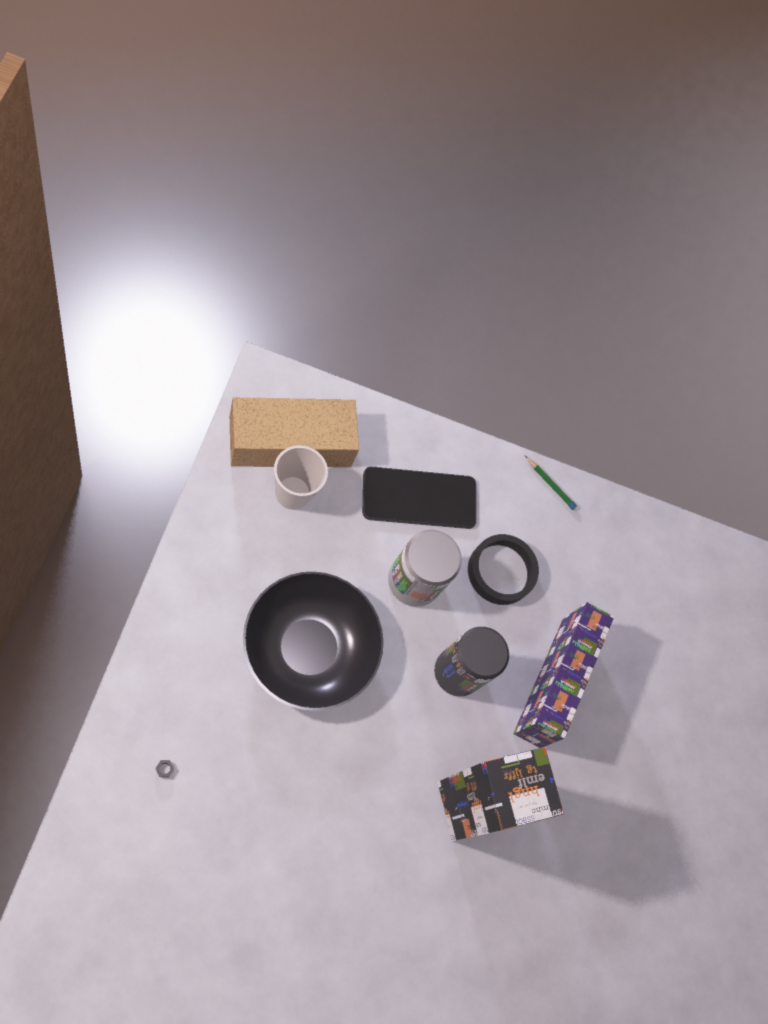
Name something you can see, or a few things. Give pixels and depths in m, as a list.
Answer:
- bowl (313, 641): 1.409 m

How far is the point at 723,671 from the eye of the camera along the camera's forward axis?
59.75 inches

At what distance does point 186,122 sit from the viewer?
262.5 centimetres

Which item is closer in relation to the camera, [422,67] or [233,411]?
[233,411]

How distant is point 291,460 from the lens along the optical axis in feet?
4.714

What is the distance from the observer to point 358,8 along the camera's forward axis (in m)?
2.852

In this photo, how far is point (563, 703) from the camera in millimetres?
1357

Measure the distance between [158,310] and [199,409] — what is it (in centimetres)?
25.5

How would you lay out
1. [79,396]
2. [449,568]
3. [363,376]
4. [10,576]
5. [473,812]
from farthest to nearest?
[363,376] → [79,396] → [10,576] → [449,568] → [473,812]

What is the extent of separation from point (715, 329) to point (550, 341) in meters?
0.446

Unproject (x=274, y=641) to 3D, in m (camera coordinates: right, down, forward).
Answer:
(-0.140, 0.165, 1.398)

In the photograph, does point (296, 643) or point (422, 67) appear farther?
point (422, 67)

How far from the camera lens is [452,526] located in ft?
4.925

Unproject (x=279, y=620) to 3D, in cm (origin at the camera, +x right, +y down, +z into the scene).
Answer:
(-13.4, 13.9, 140.7)

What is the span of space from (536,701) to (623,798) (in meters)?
0.180

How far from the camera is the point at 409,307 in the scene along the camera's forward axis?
8.460 ft

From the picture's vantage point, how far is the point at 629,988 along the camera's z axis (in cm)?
134.8

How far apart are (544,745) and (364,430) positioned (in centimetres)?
49.1
